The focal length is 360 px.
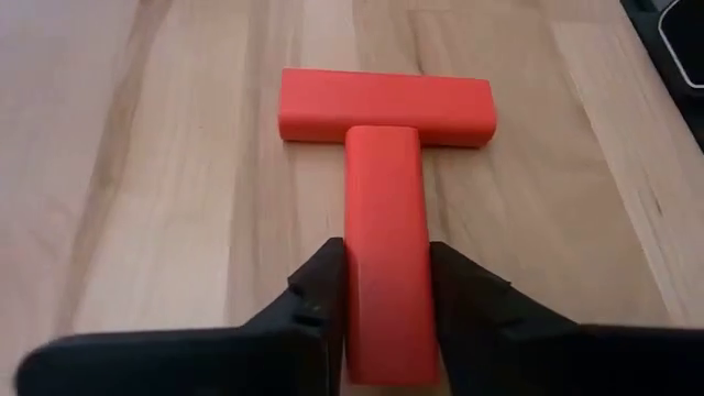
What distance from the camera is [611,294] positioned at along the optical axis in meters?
0.12

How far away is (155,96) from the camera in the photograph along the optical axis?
137 millimetres

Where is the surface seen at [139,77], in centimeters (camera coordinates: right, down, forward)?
(-8.6, -4.9, 14.0)

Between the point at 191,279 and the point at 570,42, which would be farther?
the point at 570,42

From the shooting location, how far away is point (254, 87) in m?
0.14

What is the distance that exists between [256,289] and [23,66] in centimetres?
13.1

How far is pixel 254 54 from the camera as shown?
15.1 centimetres

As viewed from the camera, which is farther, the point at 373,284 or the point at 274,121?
the point at 274,121

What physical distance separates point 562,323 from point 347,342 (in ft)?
0.17

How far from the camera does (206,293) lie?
0.354 feet

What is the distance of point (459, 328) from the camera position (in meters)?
0.07

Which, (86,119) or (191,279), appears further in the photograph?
(86,119)

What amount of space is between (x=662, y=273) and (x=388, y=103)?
4.43 inches

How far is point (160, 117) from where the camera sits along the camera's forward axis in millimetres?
133

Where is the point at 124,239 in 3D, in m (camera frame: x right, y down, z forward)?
(-0.073, 0.012, 0.113)

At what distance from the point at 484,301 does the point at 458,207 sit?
6.0 centimetres

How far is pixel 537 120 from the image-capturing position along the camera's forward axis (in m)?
0.15

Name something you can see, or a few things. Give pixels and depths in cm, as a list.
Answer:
- red block [384, 242]: 10.1 cm
